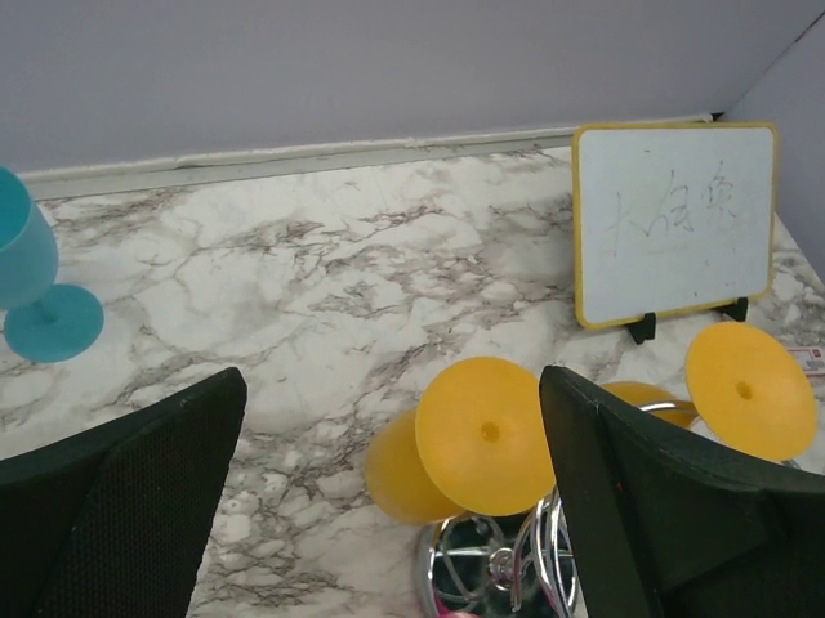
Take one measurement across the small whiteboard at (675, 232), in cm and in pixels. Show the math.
Real span ≈ 20.7 cm
Edge pixels: (674, 124), (677, 311)
Span in pixels = √((677 - 674)² + (311 - 124)²) = 187 px
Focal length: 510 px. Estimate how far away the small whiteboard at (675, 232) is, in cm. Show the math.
Depth = focal length · real span / span in pixels = 510 · 20.7 / 187 = 56.5 cm
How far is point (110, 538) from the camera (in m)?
0.082
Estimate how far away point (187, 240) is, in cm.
50.1
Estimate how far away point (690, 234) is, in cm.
57.3
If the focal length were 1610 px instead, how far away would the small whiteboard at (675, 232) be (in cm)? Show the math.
Depth = focal length · real span / span in pixels = 1610 · 20.7 / 187 = 178.2 cm
